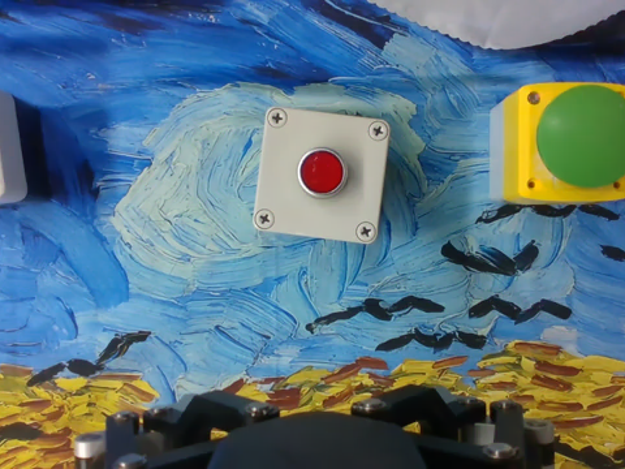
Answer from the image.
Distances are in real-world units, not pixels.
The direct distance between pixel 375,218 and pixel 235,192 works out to 5.0 inches.
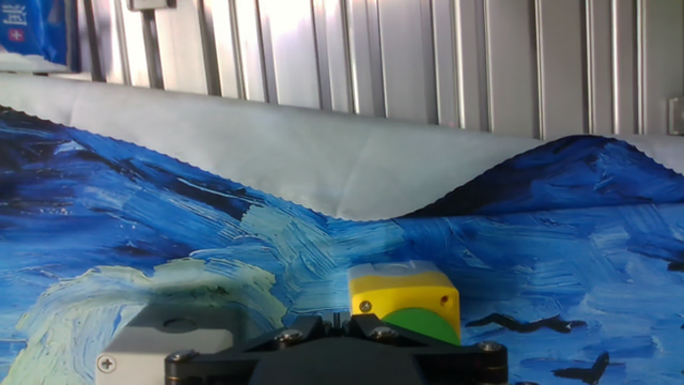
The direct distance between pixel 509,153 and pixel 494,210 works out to 1.7 inches.
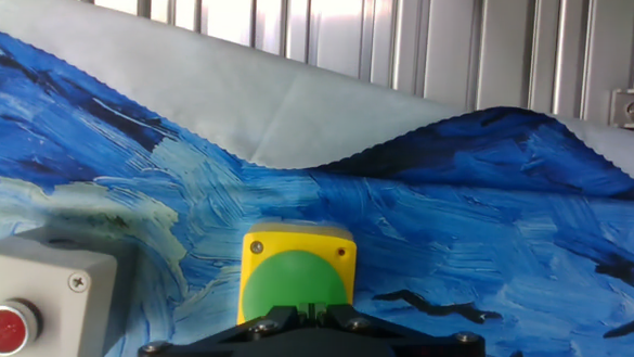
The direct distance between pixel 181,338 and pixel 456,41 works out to 11.7 inches.
